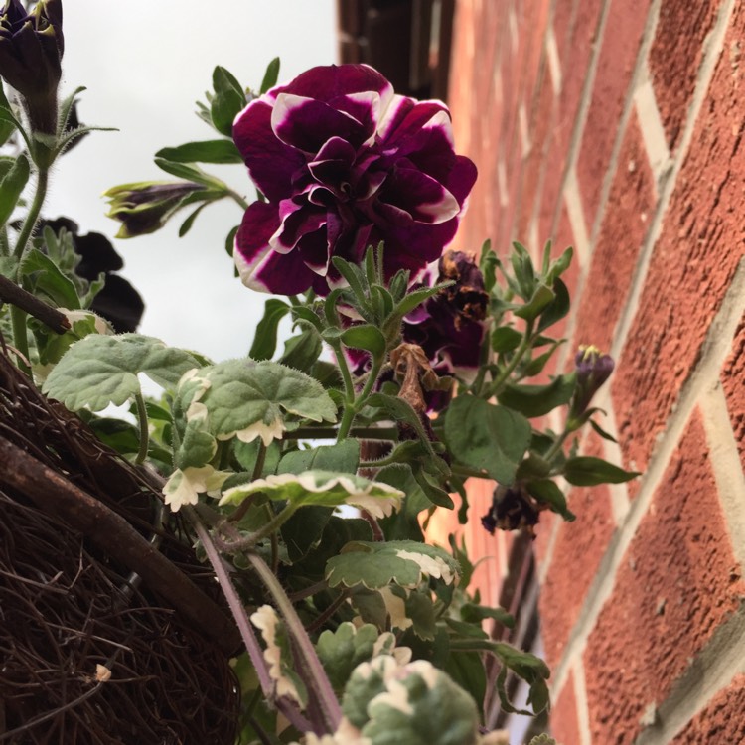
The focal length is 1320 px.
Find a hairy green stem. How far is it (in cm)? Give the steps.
Pixel: (20, 253)
Endpoints: (18, 365), (40, 168)
Size in the image = sqrt((40 - 18)^2 + (365 - 168)^2) = 198 px
Actual size: about 6.2 cm
Depth = focal length * actual size / size in the image = 1320 * 6.2 / 198 = 41.3 cm
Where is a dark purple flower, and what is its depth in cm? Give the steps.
Pixel: (346, 178)
Endpoints: (240, 225), (451, 134)
Size in the image = sqrt((451 - 240)^2 + (225 - 134)^2) = 230 px
Actual size: about 7.3 cm
Depth = focal length * actual size / size in the image = 1320 * 7.3 / 230 = 41.9 cm
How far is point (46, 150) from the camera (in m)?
0.409
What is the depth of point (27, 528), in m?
0.339
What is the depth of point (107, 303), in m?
0.493
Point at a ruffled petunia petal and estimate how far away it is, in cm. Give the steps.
Pixel: (265, 151)
Endpoints: (246, 106), (286, 197)
Size in the image = sqrt((286 - 246)^2 + (197 - 106)^2) = 99 px
Actual size: about 3.2 cm
Depth = focal length * actual size / size in the image = 1320 * 3.2 / 99 = 42.7 cm
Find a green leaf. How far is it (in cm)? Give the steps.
Pixel: (321, 491)
Endpoints: (225, 491), (402, 495)
Size in the image = sqrt((402 - 225)^2 + (495 - 491)^2) = 177 px
Actual size: about 4.3 cm
Depth = focal length * actual size / size in the image = 1320 * 4.3 / 177 = 32.1 cm
